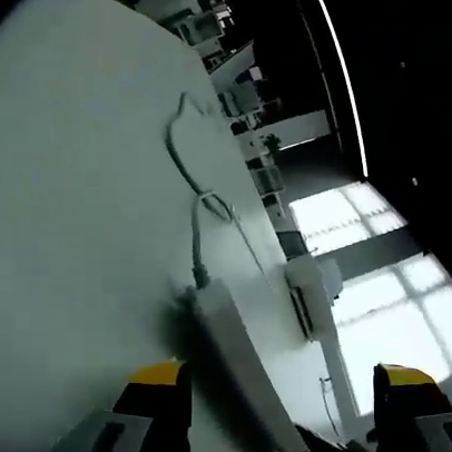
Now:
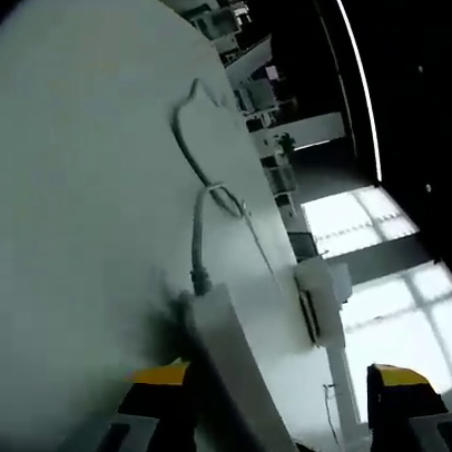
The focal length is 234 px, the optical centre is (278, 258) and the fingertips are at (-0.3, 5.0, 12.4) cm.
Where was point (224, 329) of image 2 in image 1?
[227, 318]
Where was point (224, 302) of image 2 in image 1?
[224, 293]
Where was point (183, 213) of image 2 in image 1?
[180, 214]
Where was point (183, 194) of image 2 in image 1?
[179, 197]
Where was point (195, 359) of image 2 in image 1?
[197, 352]
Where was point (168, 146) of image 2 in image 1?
[162, 159]
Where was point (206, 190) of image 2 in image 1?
[199, 199]
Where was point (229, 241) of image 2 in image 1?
[221, 243]
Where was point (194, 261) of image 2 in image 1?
[194, 258]
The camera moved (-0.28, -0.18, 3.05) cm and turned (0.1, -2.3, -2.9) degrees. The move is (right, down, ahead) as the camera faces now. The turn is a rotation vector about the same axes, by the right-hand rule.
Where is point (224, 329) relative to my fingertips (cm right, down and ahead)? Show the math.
Same point in image 1: (227, 318)
Lens distortion: too large to triangulate
Estimated depth ≈ 12.7 cm
Right of the camera ≈ -3.1 cm
Down from the camera ≈ 4.1 cm
Offset = (right, down, depth) - fingertips = (-3.1, 4.1, 12.7) - (-0.3, 5.0, 12.4) = (-2.8, -0.9, 0.3) cm
Between the fingers? maybe
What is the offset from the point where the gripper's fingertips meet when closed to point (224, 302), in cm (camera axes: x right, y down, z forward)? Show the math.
Same point in image 1: (224, 293)
Lens distortion: small
With the camera's turn undone = (224, 293) rotated by (-0.1, 2.3, 2.9) degrees = (232, 291)
Disparity in y = 291 - 302 = -11 px
Pixels from centre = 291 - 258 = 33 px
Depth = (focal length · move down - pixels from centre · move ahead) / disparity = (234 · (-0.18) - 33 · 3.05) / (-11) = (-42.12 - 100.65) / (-11) = -142.77 / (-11) = 13.0 cm
Right of the camera = (x - centre x) · depth / focal length = (224 - 278) · 13.0 / 234 = -3.0 cm
Down from the camera = (y - centre y) · depth / focal length = (302 - 258) · 13.0 / 234 = 2.4 cm
Offset = (right, down, depth) - fingertips = (-3.0, 2.4, 13.0) - (-0.3, 5.0, 12.4) = (-2.7, -2.6, 0.6) cm
Between the fingers? no
